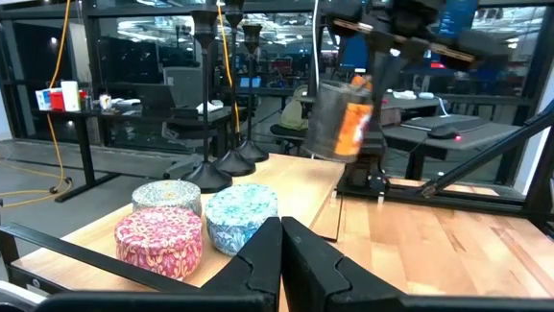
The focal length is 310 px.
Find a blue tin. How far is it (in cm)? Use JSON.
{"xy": [241, 216], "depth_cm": 24.4}
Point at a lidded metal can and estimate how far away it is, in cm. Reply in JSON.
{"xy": [341, 117], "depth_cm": 40.9}
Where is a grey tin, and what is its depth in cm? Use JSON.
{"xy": [167, 196], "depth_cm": 27.6}
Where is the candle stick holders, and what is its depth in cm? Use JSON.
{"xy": [210, 172], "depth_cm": 40.0}
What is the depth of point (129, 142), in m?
3.79
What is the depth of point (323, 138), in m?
0.42
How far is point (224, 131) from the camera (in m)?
2.41
